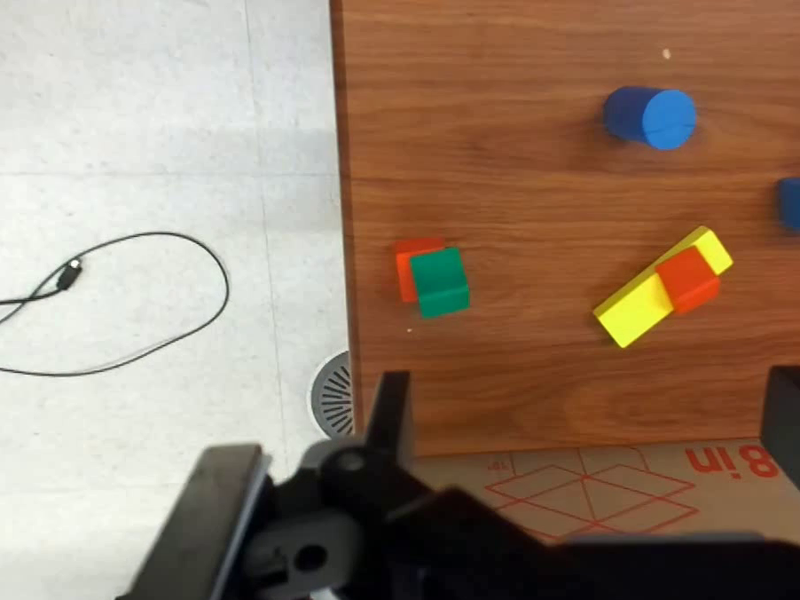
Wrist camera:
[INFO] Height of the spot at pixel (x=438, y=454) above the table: 0.0 cm
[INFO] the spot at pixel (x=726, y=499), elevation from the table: 3.6 cm
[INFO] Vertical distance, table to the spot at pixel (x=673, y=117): 6.0 cm
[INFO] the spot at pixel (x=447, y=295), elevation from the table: 4.4 cm
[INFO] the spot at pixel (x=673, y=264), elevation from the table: 1.9 cm
